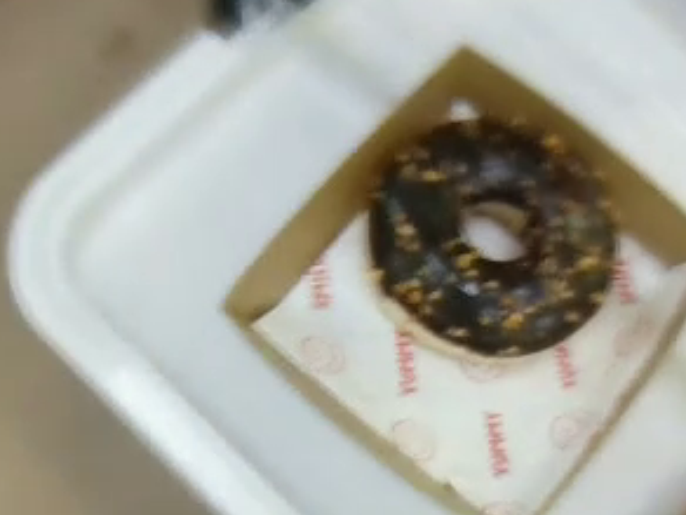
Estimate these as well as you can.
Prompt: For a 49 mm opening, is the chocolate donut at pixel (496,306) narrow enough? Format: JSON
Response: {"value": false}

